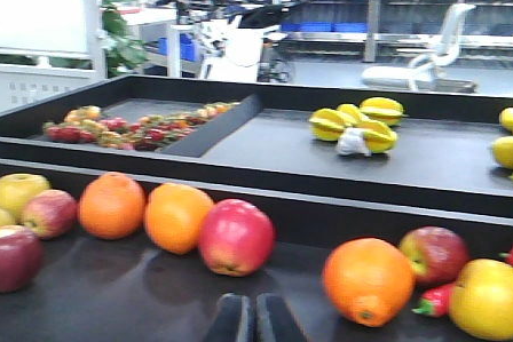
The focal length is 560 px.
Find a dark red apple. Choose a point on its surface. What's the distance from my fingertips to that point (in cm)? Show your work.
Where the fingertips would meet: at (256, 334), depth ≈ 12.0 cm
Dark red apple: at (7, 257), depth ≈ 64.5 cm
Forward = object depth - fingertip depth = 64.5 - 12.0 = 52.5 cm
Right of the fingertips ≈ -28.2 cm
Down from the fingertips ≈ 4.3 cm
Total distance = √(forward² + right² + down²) = √(52.5² + (-28.2)² + 4.3²) = 59.7 cm
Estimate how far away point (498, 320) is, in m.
0.557
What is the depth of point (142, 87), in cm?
169.4
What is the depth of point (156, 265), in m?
0.738
